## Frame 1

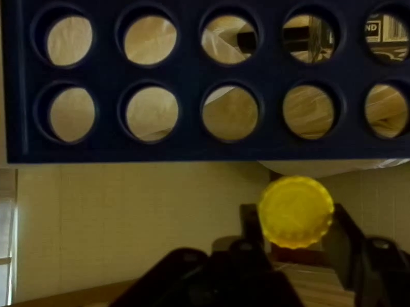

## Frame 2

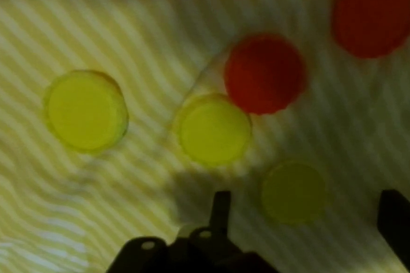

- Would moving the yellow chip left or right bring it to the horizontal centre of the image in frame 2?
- Left
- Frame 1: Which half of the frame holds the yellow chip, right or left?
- Right
